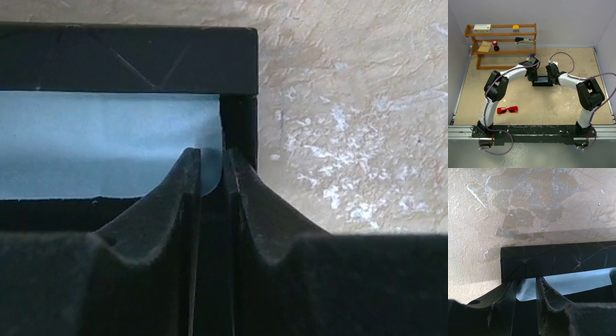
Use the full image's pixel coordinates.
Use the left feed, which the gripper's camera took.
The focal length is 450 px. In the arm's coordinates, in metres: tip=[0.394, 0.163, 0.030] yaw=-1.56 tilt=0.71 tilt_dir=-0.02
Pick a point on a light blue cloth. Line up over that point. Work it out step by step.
Light blue cloth: at (28, 144)
Spot straight below the gripper: (212, 154)
Error right in the image: about -0.063 m
Error up in the image: about 0.004 m
Image right, in the arm's axes = (cos(yaw), sin(yaw)) = (cos(-1.56), sin(-1.56)) = (0.011, -1.000)
Image up, in the arm's axes = (-sin(yaw), cos(yaw)) = (1.000, 0.011)
Move = error right * image right + error up * image up = -0.063 * (0.011, -1.000) + 0.004 * (1.000, 0.011) = (0.003, 0.063) m
Goal = tip + move = (0.394, 0.163) + (0.003, 0.063) = (0.397, 0.226) m
Length of the move = sqrt(0.003^2 + 0.063^2) = 0.063 m
Lined up already (within 0.02 m)? 0.063 >= 0.02, so no
